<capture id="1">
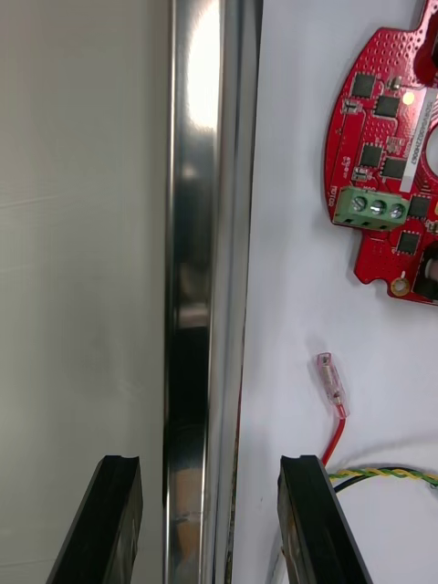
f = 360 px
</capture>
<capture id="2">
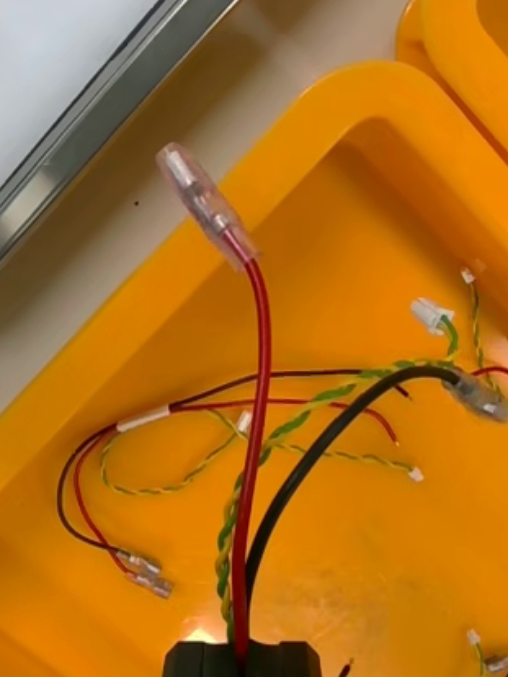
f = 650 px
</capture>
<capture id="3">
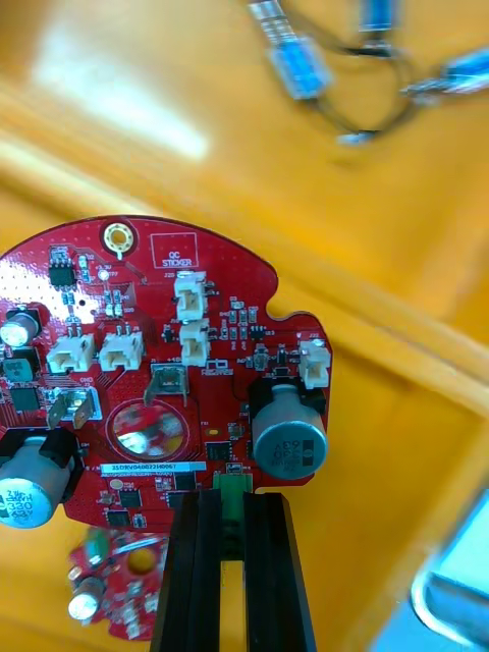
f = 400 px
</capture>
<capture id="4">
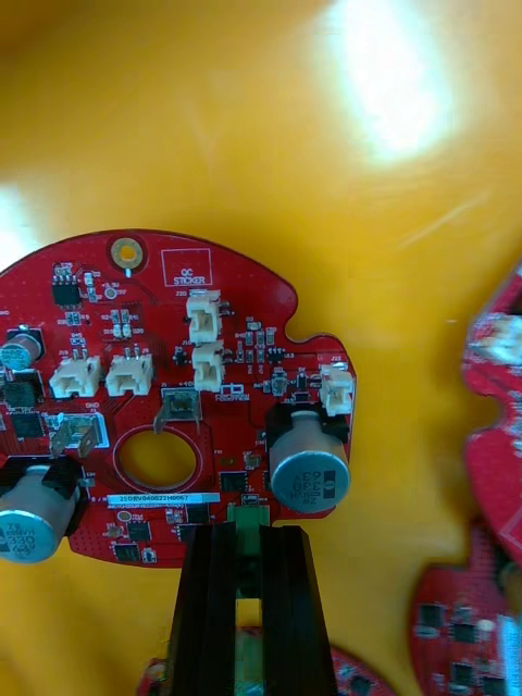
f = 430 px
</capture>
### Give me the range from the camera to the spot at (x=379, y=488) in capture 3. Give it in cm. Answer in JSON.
{"answer_cm": 24.0}

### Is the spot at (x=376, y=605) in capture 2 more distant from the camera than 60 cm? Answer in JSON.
{"answer": false}

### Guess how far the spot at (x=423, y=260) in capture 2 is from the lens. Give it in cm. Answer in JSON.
{"answer_cm": 25.0}

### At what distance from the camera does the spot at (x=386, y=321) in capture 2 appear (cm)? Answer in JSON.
{"answer_cm": 25.7}

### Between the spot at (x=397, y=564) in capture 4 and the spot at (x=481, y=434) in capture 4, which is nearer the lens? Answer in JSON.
{"answer": "spot at (x=481, y=434) in capture 4"}

